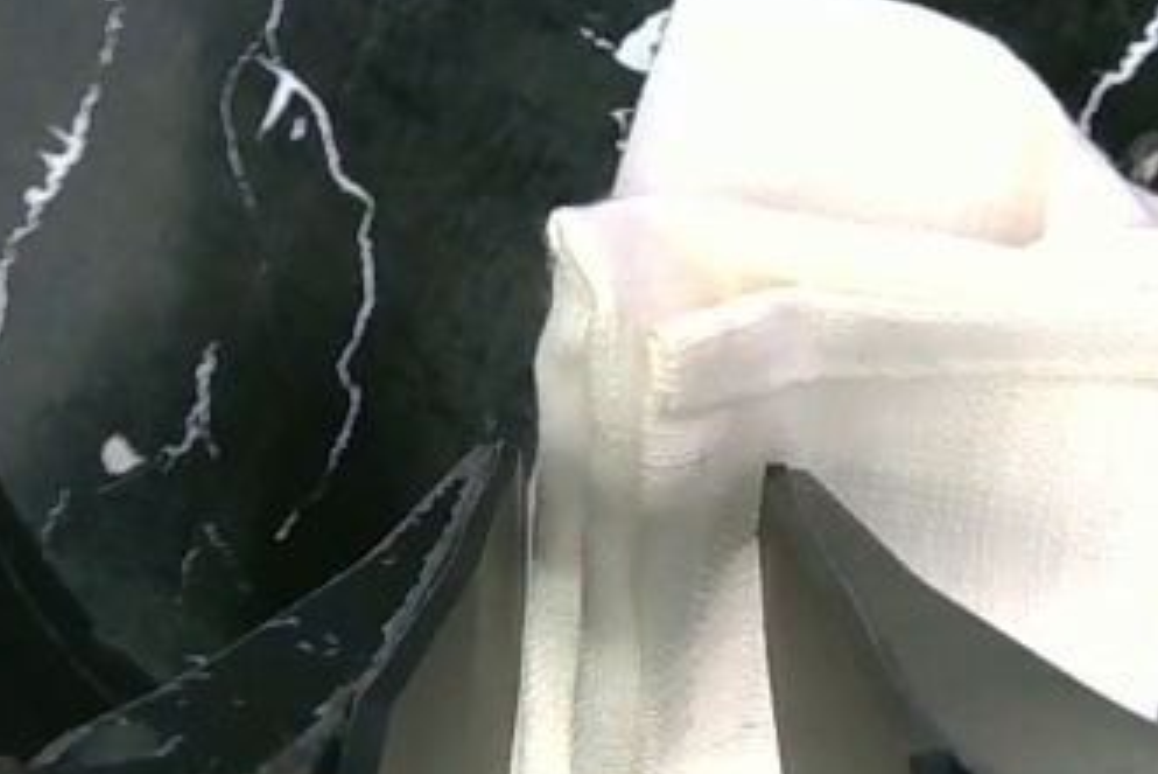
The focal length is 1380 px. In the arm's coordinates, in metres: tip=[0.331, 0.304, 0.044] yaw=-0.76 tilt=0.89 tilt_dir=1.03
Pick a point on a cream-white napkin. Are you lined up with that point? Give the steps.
Cream-white napkin: pixel (865, 271)
Where the gripper would land, going straight down: (627, 501)
Gap right in the image ≈ 0.025 m
Gap up in the image ≈ 0.024 m
Image right, in the arm's axes = (cos(yaw), sin(yaw)) = (cos(-0.76), sin(-0.76)) = (0.725, -0.689)
Image up, in the arm's axes = (-sin(yaw), cos(yaw)) = (0.689, 0.725)
Move = gap right × image right + gap up × image up = 0.025 × (0.725, -0.689) + 0.024 × (0.689, 0.725) = (0.035, 0.000) m
New position = tip + move = (0.331, 0.304) + (0.035, 0.000) = (0.366, 0.304) m
Length of the move = √(0.035² + 0.000²) = 0.035 m
Lined up (within 0.02 m)? 0.035 ≥ 0.02, so no
